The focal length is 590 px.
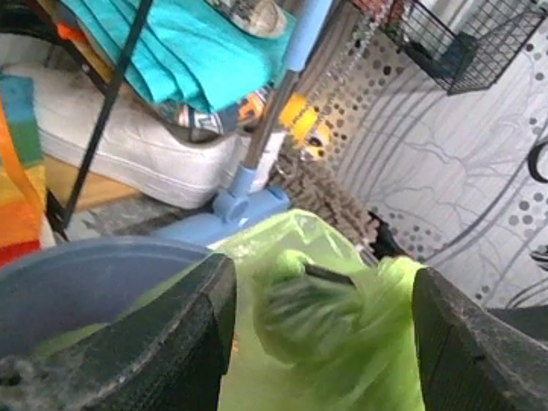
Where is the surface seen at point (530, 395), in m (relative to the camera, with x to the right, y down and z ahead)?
(0.031, 0.023, 0.069)

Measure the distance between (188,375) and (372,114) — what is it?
900mm

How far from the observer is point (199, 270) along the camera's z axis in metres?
0.136

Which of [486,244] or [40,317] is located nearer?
[40,317]

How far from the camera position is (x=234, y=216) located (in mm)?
734

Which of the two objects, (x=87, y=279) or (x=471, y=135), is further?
(x=471, y=135)

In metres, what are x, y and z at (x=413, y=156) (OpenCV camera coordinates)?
(0.223, -0.077, 0.928)

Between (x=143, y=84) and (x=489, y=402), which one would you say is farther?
(x=143, y=84)

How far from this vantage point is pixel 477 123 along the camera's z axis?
0.843 metres

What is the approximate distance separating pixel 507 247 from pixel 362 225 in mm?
220

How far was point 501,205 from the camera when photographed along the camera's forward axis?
84.2 centimetres

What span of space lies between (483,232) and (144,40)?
567mm

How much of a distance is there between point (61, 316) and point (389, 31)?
0.536 m

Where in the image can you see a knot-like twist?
(302,308)

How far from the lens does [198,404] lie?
0.111 meters

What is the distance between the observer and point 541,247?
814 mm

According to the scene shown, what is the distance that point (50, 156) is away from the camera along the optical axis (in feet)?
2.352

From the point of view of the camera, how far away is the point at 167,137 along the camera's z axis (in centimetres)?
70.5
